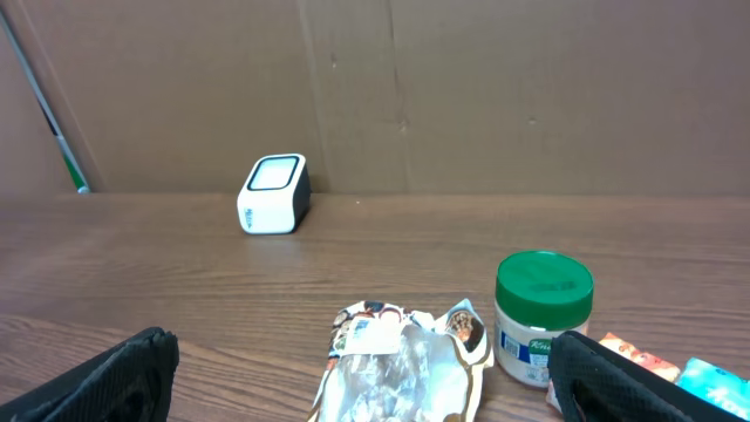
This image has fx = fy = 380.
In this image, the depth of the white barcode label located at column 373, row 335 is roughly 0.308 metres.
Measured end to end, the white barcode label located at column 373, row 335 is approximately 0.045 metres.
